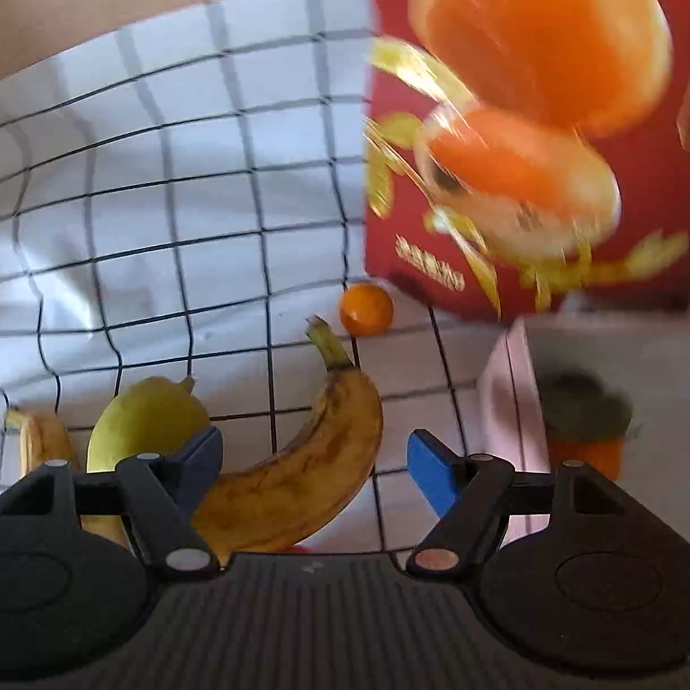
(1) What's the camera depth reading for the tiny orange at 365,306? No need to be exact.
Solution: 216 millimetres
(2) How far should the jaws open to grab the tiny orange at 365,306? No need to be exact.
Solution: 28 millimetres
